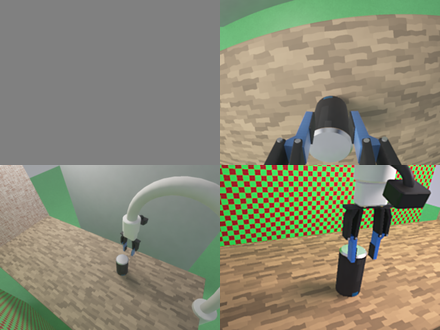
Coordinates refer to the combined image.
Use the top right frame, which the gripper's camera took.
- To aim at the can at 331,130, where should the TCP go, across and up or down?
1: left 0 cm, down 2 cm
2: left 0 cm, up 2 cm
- 1
